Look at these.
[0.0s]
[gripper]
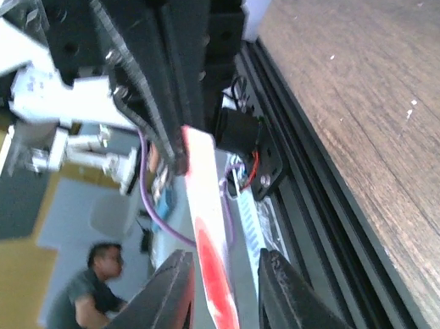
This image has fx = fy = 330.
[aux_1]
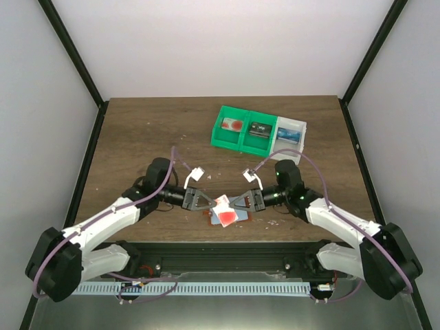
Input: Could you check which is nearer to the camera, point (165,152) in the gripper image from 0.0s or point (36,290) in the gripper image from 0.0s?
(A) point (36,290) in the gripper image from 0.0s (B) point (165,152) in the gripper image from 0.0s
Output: B
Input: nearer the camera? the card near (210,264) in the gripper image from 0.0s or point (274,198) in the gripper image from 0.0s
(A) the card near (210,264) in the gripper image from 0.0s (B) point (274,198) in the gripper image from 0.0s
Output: A
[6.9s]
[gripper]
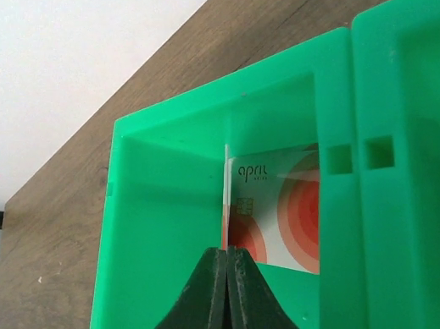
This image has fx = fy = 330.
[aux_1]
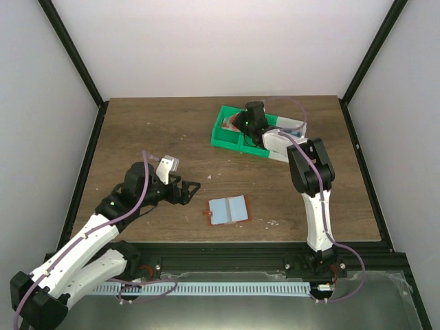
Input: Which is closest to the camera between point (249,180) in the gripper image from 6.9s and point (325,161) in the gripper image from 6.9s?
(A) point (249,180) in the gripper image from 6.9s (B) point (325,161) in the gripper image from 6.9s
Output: B
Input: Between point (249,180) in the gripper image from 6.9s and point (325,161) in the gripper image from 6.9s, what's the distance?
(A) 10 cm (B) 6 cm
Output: A
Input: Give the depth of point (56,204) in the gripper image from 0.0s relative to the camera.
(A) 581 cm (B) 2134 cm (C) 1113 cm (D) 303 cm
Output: D
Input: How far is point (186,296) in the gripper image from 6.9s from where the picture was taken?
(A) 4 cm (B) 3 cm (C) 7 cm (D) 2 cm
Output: C
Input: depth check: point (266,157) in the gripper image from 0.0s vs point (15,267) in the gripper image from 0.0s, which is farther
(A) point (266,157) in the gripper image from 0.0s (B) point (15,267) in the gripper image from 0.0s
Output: B
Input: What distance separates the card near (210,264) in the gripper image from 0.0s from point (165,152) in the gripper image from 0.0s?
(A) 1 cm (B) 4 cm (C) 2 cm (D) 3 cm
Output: B
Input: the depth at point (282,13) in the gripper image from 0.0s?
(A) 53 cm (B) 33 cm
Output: A
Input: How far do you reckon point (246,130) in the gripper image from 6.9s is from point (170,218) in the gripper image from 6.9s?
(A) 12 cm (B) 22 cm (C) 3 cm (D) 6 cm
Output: D
